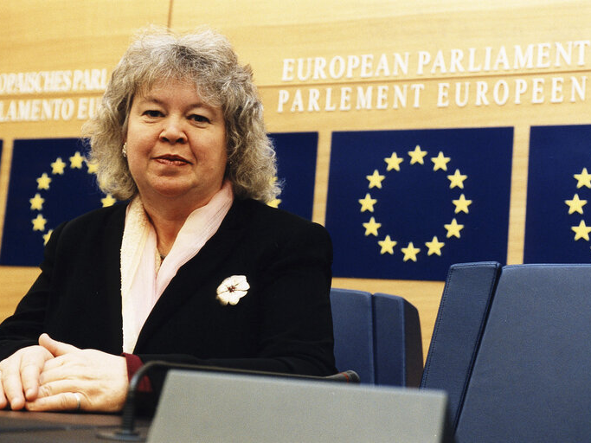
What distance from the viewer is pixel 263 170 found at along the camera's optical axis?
191cm

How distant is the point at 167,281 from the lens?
169cm

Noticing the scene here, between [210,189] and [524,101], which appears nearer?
[210,189]

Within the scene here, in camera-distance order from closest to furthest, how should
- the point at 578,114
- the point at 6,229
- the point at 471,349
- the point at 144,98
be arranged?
1. the point at 471,349
2. the point at 144,98
3. the point at 578,114
4. the point at 6,229

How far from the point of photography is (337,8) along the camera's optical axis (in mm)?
3228

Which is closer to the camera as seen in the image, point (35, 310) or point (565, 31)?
point (35, 310)

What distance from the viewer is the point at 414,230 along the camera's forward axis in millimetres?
2945

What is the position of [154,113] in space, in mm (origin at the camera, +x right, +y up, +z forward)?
(-304, 232, 1826)

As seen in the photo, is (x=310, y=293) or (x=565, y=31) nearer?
(x=310, y=293)

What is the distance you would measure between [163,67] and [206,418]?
1.21 m

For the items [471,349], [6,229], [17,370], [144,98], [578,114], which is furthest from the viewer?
[6,229]

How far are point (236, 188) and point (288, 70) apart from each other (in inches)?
57.2

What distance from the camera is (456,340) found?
155 cm

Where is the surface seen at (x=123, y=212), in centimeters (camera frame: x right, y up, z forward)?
(-39, 2, 190)

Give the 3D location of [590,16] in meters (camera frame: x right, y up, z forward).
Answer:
(1.01, 0.70, 2.89)

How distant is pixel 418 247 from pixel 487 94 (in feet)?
1.94

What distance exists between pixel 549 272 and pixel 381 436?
0.96 meters

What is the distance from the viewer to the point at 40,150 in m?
3.49

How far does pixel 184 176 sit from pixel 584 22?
175 cm

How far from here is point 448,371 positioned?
1533 millimetres

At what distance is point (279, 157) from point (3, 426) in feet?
7.72

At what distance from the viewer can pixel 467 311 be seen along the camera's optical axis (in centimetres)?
156

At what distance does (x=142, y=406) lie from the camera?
48.0 inches
